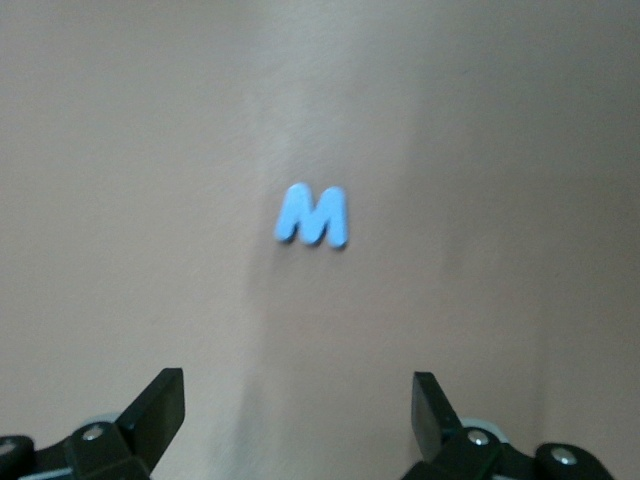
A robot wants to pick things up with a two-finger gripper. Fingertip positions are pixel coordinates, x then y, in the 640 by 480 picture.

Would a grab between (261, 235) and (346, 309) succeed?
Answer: No

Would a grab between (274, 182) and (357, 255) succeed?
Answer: Yes

